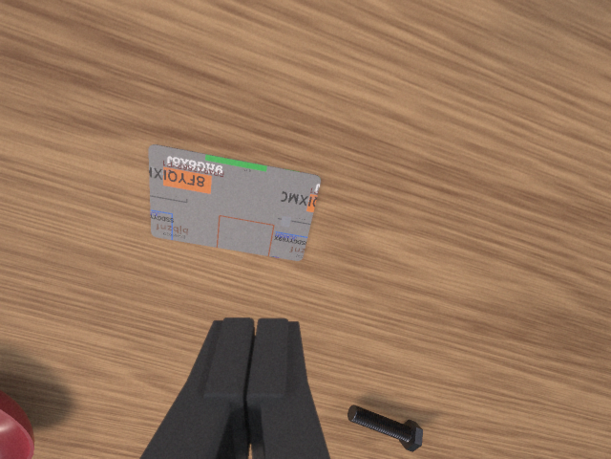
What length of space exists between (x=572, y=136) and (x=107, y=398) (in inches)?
13.70

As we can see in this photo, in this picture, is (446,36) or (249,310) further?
(249,310)

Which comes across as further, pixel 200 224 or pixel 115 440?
pixel 115 440

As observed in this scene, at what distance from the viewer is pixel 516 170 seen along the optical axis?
0.18 m

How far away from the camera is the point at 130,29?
0.484 ft

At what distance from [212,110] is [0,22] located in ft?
0.30

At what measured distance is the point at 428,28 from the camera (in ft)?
0.48

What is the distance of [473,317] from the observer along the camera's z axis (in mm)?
228

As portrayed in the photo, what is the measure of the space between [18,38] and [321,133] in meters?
0.14

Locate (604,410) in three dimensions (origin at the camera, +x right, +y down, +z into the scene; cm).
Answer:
(23.3, 14.1, 27.5)

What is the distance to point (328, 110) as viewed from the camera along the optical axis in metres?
0.16

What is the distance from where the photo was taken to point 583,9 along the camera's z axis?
0.14 meters

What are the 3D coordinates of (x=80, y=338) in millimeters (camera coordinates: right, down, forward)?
(-154, 75, 242)

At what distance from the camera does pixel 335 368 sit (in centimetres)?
25.5

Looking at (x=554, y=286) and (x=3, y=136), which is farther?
(x=554, y=286)

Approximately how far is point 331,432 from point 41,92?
0.995 ft

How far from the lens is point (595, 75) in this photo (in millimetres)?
154
